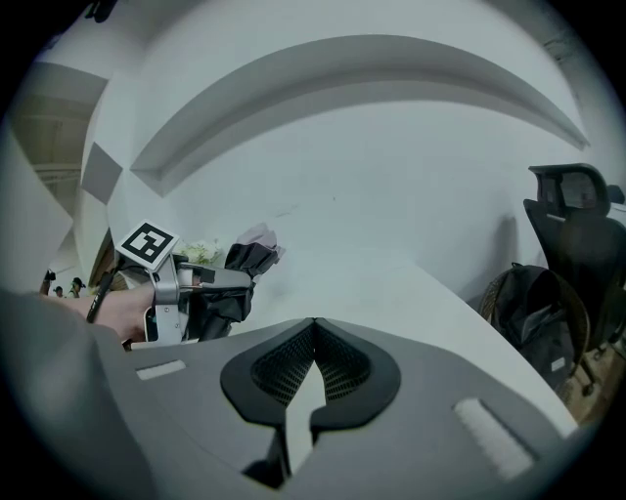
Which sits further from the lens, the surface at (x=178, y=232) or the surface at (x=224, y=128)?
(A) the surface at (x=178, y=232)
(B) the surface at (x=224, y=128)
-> A
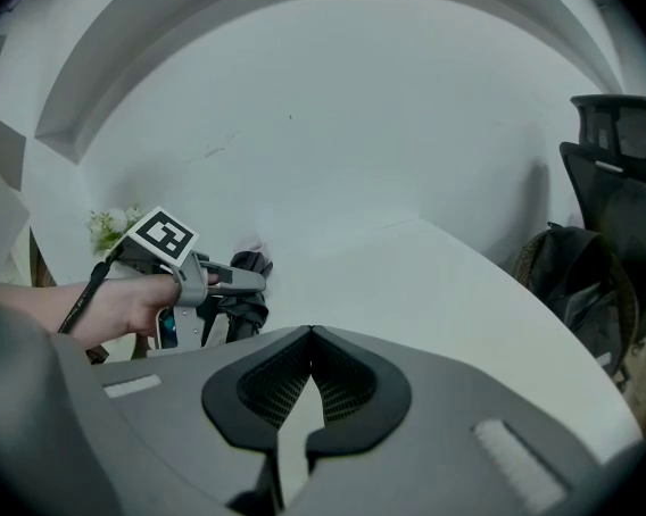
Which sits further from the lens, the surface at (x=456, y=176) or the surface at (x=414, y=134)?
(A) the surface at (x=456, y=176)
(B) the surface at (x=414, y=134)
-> A
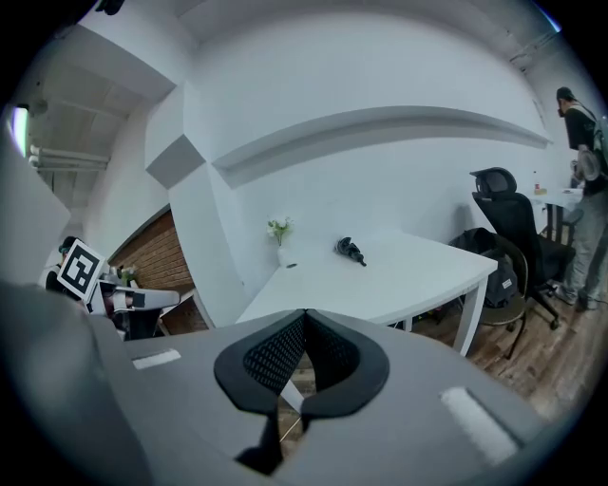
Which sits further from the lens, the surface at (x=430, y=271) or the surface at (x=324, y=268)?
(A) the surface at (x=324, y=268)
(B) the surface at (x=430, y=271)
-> A
